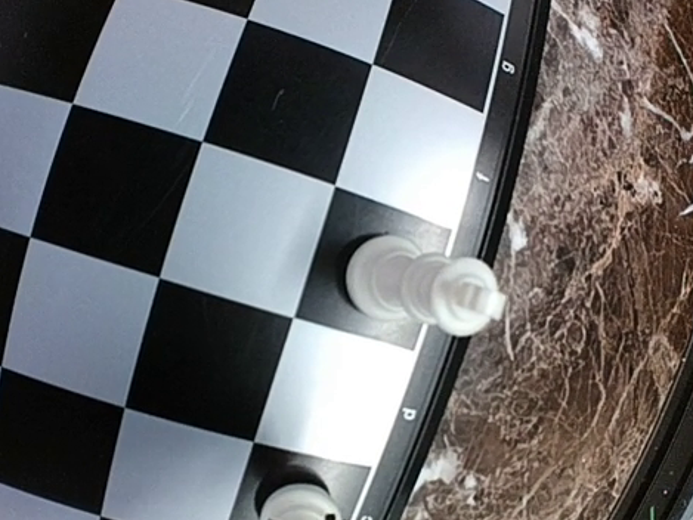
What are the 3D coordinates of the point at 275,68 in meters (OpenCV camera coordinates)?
(-0.016, -0.044, 0.110)

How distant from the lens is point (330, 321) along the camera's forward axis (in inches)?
4.58

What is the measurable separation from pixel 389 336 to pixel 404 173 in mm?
39

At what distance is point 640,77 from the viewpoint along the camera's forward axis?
161 millimetres

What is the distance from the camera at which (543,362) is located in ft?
0.506

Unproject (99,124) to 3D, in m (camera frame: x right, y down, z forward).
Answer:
(-0.054, -0.030, 0.100)

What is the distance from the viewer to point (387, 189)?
0.118 meters

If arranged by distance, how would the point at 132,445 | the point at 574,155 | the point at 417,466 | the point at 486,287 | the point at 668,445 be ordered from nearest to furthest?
the point at 486,287 < the point at 132,445 < the point at 417,466 < the point at 574,155 < the point at 668,445

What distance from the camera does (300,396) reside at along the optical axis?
115mm

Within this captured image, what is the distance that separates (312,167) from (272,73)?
0.024m

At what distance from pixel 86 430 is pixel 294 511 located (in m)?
0.053

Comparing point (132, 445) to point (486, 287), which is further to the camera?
point (132, 445)

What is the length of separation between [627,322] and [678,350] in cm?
3.8

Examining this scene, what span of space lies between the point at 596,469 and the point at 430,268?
0.136 metres

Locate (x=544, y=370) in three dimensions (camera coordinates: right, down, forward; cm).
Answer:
(6.5, 3.5, 15.5)

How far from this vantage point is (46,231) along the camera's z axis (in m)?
0.098

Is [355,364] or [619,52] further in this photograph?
[619,52]

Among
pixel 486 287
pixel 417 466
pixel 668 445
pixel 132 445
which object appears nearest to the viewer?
pixel 486 287

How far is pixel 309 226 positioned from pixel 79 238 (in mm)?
52

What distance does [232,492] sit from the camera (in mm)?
113

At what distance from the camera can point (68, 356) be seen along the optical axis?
101 millimetres

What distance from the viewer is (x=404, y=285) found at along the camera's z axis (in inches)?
3.75

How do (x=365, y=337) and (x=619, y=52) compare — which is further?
(x=619, y=52)
